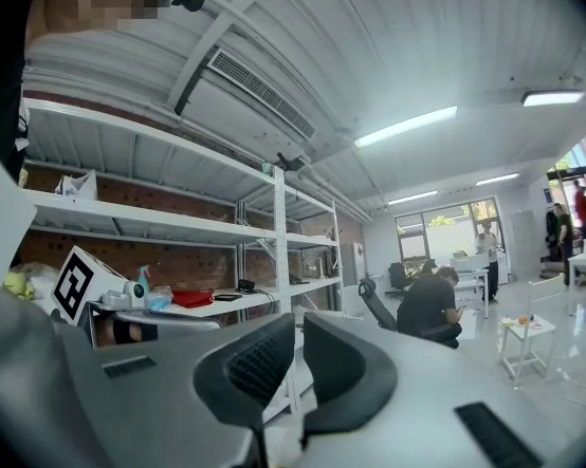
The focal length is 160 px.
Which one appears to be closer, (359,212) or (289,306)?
(289,306)

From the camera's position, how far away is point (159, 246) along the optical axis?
105.8 centimetres

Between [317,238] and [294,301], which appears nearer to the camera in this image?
[317,238]

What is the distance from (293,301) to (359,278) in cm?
122.3

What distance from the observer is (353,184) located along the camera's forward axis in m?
3.43

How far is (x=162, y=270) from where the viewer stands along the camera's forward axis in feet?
3.44

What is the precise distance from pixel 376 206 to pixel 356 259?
3.03 metres

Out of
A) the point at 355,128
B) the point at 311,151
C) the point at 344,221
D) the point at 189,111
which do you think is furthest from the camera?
the point at 344,221

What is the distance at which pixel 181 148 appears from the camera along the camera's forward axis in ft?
2.33

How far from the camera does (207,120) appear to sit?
1289 mm

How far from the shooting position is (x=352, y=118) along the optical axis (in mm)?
1627

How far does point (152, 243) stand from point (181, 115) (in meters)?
1.19

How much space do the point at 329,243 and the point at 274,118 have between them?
1.47m

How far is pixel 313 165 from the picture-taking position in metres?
2.34

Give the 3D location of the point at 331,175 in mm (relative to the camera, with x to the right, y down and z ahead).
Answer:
(769, -1177, 3064)

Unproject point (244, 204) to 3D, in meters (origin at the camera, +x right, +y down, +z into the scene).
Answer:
(-0.509, -0.314, 1.648)

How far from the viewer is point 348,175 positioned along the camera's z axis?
3.07 metres
